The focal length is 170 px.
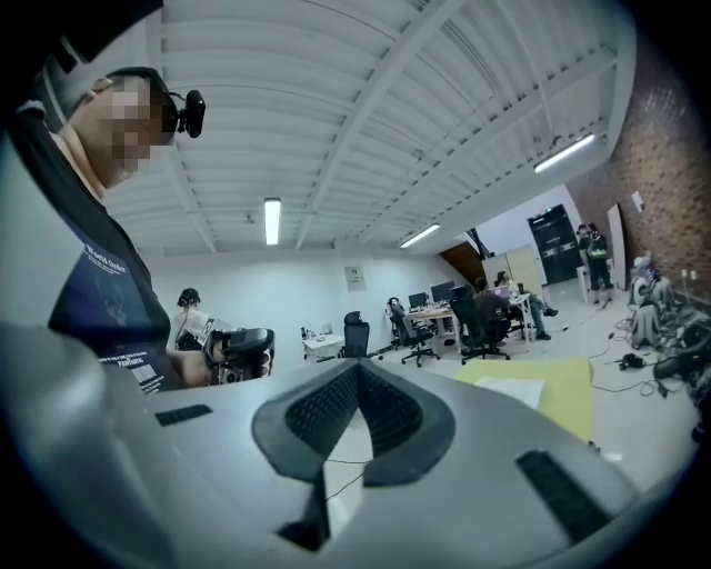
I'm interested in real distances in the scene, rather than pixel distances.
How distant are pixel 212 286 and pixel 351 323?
2898 mm

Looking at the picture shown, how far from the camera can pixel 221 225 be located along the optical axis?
2387 millimetres

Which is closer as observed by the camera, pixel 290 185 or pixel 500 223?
pixel 290 185

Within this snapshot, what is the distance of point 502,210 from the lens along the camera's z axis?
118.73 inches

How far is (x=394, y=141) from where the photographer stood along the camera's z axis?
1.630 m

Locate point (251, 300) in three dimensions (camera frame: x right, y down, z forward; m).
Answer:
(-2.083, 0.368, 3.008)

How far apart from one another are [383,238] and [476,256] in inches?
143.65

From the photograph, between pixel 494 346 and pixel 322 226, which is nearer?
pixel 494 346

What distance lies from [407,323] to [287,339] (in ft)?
7.600

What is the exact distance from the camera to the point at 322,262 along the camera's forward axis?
12.701ft

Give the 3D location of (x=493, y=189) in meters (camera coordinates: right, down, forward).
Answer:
(2.821, -1.910, 2.645)

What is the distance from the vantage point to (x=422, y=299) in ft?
13.223

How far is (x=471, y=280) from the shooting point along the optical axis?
6016mm

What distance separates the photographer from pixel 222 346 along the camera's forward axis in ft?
0.744

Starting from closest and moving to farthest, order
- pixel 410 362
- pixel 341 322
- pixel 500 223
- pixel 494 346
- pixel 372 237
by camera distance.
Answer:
pixel 494 346, pixel 410 362, pixel 341 322, pixel 372 237, pixel 500 223

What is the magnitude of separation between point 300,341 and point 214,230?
269.2cm

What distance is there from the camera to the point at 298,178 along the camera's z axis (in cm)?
195.4

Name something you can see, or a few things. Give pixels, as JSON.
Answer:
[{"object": "book", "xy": [513, 392]}]
